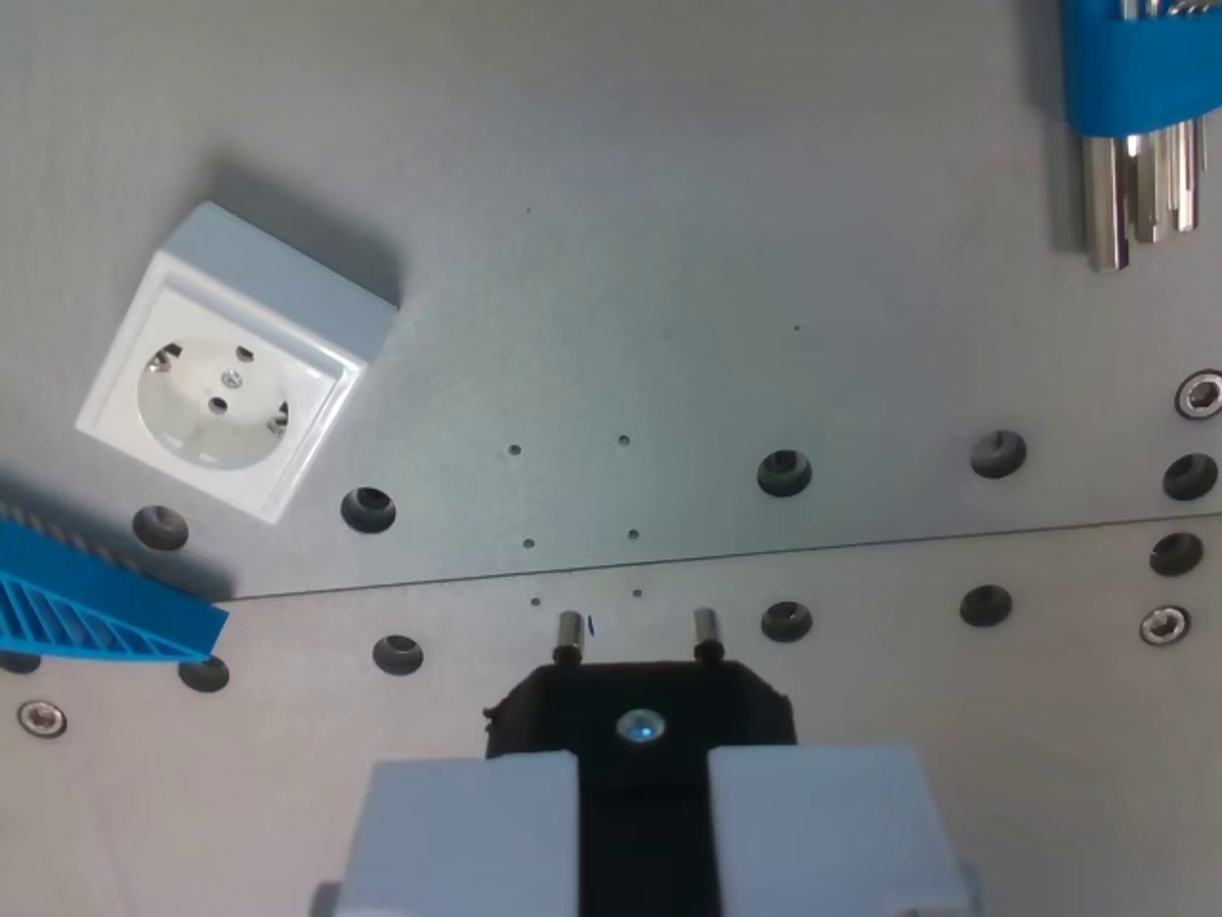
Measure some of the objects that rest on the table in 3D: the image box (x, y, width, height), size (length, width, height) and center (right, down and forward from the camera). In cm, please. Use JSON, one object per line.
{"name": "white power socket", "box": [76, 204, 319, 318], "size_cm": [6.0, 5.9, 5.0], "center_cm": [-10.5, -2.9, 33.5]}

